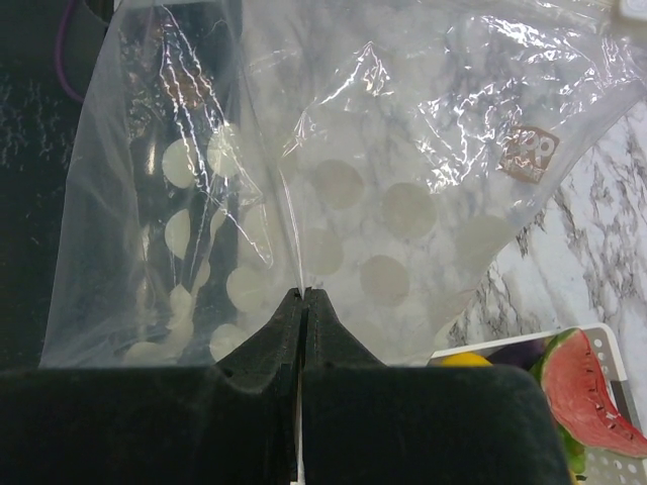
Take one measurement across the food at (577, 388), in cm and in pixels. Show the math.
Actual size ~ 12.9 cm
Endpoints: (550, 343), (614, 451)
Size in the image = sqrt((614 - 550)**2 + (451 - 343)**2) = 126 px
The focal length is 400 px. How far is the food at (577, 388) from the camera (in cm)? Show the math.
Distance from the camera = focal length * actual size / size in the image = 400 * 12.9 / 126 = 41.0 cm
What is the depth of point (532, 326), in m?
0.511
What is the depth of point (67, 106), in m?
0.431
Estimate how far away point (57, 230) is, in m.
0.401
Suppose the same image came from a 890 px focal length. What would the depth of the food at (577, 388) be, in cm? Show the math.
Distance from the camera = focal length * actual size / size in the image = 890 * 12.9 / 126 = 91.1 cm
